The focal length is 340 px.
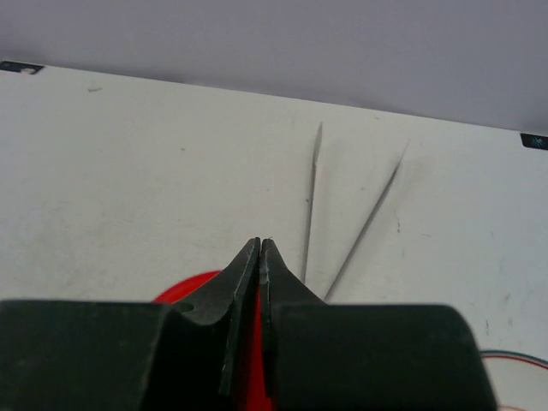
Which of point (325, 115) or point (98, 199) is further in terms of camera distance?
point (325, 115)

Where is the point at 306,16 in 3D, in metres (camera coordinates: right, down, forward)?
(0.046, -0.278, 0.476)

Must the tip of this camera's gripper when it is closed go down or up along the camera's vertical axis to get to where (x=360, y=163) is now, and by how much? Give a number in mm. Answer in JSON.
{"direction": "up", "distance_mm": 83}

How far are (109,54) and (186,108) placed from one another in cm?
21.2

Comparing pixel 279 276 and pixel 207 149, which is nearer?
pixel 279 276

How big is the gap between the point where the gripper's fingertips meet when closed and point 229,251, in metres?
0.239

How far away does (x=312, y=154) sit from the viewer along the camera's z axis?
48.2 cm

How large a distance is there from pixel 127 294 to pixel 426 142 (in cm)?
44.6

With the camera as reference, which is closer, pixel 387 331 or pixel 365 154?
pixel 387 331

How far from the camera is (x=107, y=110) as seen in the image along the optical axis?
57.2cm

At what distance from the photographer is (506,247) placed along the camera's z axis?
14.65 inches

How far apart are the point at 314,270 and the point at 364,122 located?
278 millimetres

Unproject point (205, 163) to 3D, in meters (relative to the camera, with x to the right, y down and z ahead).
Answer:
(-0.099, -0.066, 0.478)

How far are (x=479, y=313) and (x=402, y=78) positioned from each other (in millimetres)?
348

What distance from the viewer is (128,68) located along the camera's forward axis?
638 millimetres

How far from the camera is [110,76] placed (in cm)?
64.5

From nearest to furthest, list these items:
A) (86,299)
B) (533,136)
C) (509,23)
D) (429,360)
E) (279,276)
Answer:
(429,360), (279,276), (86,299), (509,23), (533,136)

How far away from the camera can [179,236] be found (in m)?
0.398

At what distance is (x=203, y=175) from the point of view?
0.462 m

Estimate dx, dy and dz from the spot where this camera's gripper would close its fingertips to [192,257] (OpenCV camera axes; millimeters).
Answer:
(-86, 36, 230)

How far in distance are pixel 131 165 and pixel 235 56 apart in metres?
0.250

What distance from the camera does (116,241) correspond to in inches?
15.67

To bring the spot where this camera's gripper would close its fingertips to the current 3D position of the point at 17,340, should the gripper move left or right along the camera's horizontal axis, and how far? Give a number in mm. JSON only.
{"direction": "left", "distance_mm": 18}

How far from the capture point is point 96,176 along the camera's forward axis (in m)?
0.469

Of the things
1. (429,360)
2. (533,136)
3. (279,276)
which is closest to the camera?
(429,360)

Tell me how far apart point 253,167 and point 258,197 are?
0.057m

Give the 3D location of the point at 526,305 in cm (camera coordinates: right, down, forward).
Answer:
(25.1, 9.4, 33.0)
